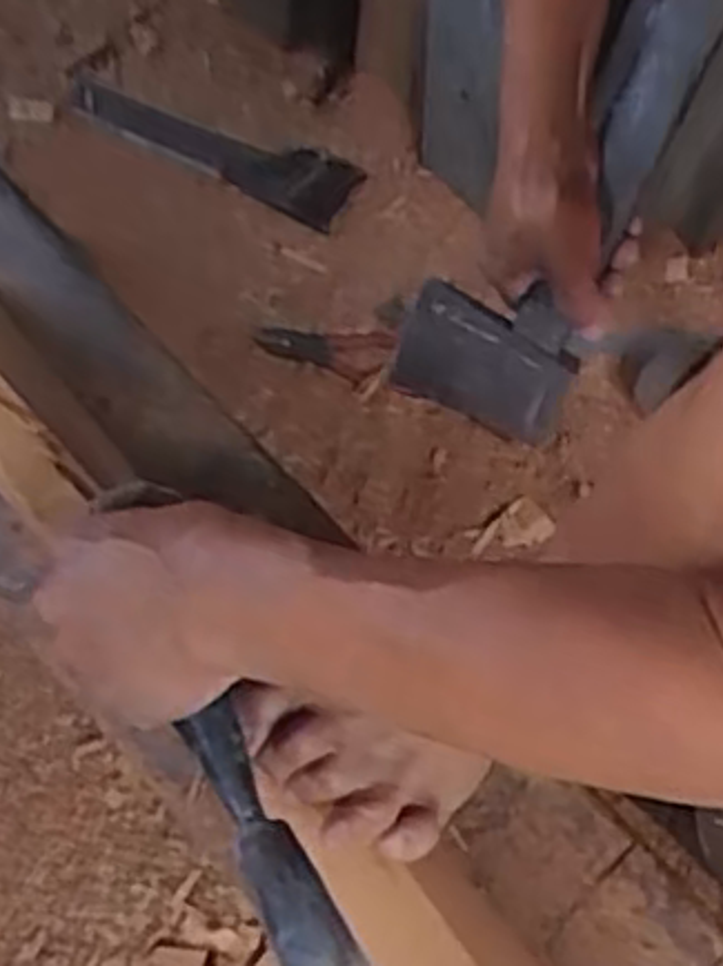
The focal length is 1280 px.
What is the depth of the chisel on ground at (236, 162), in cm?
159.7
